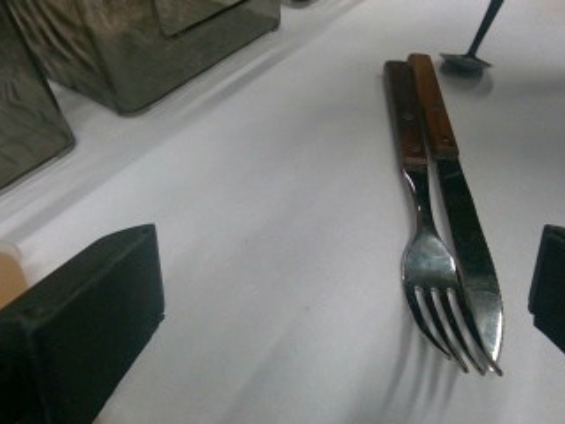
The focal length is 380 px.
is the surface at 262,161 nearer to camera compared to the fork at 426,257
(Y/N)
N
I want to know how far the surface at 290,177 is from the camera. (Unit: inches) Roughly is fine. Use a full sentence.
Seen from the camera, the surface at 290,177 lies at a depth of 8 inches.
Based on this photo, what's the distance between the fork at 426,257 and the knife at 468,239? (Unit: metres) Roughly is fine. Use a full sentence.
Measured in 3D, the distance from the fork at 426,257 to the knife at 468,239 is 0.02 metres.
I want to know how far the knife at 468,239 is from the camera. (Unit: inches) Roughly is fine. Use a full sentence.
The camera is separated from the knife at 468,239 by 6 inches.
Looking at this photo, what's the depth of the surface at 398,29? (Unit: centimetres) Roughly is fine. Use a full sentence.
The camera is separated from the surface at 398,29 by 30 centimetres.
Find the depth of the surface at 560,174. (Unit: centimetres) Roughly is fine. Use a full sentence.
The range from the camera to the surface at 560,174 is 19 centimetres.
